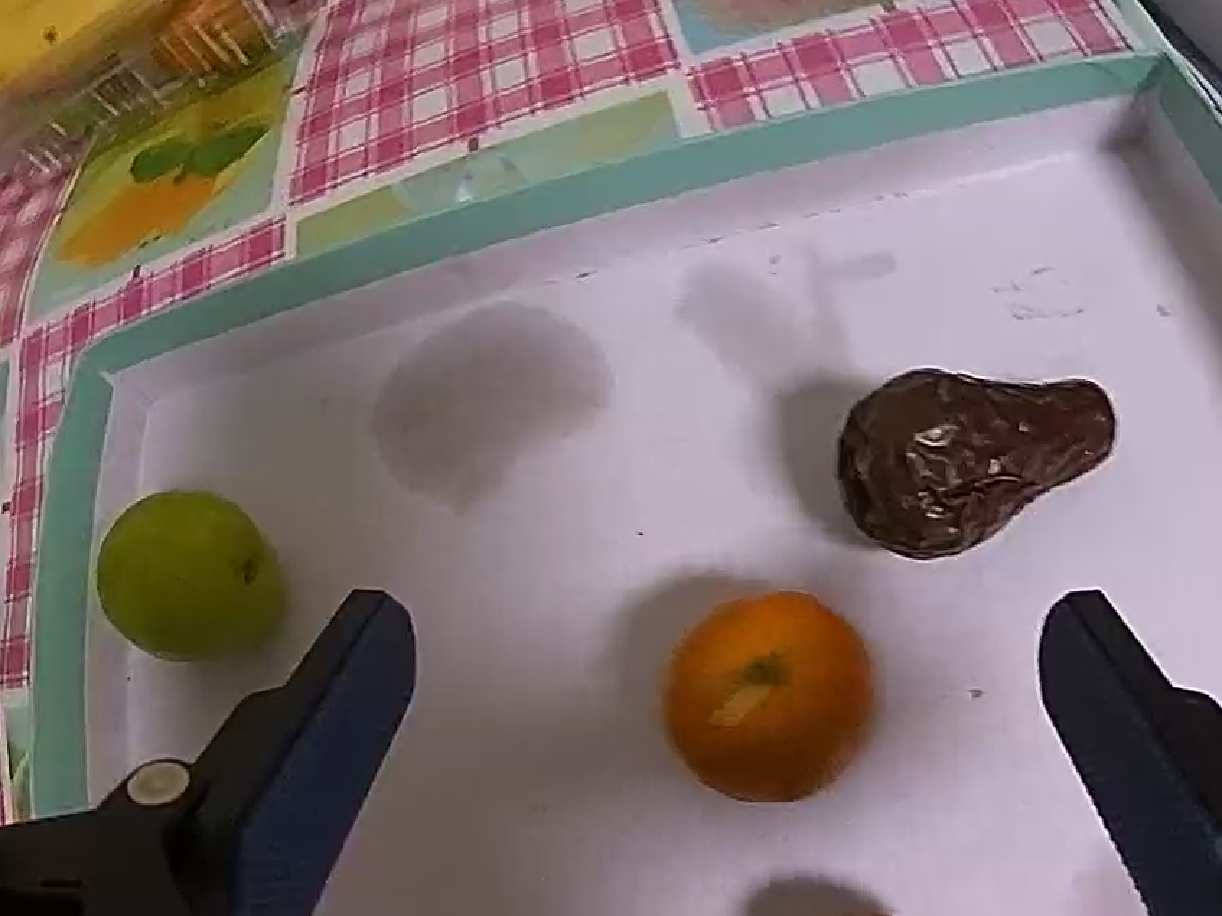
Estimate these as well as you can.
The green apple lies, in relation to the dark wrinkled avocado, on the left side of it in the image.
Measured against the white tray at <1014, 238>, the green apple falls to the left in the image.
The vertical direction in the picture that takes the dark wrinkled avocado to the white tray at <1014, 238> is up.
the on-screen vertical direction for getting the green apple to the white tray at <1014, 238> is up
